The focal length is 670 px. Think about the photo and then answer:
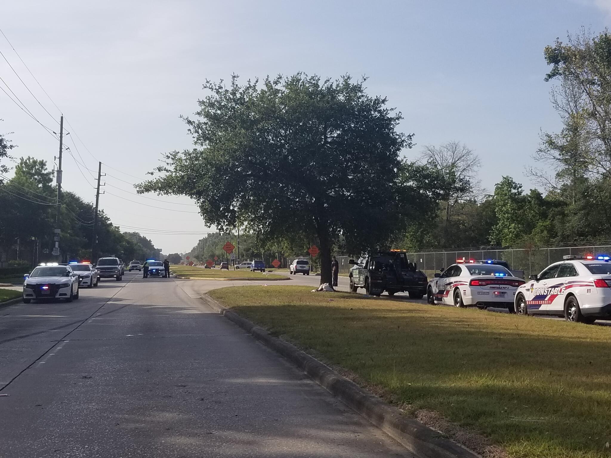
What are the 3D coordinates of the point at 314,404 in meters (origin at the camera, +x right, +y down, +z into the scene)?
(0.10, 2.07, 7.91)

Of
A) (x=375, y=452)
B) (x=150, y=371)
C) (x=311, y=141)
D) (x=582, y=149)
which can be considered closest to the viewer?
(x=375, y=452)

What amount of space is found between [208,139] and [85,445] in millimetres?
22353

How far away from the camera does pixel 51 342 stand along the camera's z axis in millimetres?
13664

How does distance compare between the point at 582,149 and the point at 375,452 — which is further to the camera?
the point at 582,149

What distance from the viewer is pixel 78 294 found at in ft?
105

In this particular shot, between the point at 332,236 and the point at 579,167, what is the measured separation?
20.3 metres

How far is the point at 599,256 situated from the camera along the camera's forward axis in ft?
55.4

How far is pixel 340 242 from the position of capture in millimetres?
29875

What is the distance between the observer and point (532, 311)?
17594 millimetres

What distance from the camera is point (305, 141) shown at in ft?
85.3

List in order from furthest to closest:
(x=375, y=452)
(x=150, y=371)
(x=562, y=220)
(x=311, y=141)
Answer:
1. (x=562, y=220)
2. (x=311, y=141)
3. (x=150, y=371)
4. (x=375, y=452)

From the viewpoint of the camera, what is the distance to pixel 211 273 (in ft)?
233

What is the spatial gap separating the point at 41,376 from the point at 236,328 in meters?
7.19

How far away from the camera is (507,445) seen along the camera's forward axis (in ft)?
17.2

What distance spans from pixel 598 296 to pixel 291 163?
551 inches

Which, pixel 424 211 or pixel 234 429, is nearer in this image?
pixel 234 429

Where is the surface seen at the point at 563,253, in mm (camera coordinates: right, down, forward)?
(14683, 1384, 38062)

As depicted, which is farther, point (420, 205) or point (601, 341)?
point (420, 205)

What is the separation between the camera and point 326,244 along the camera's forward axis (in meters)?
29.3

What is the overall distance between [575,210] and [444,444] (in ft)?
156

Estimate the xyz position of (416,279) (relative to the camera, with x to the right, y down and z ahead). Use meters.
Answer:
(4.61, 2.11, 27.73)

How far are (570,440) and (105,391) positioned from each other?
5.68 m
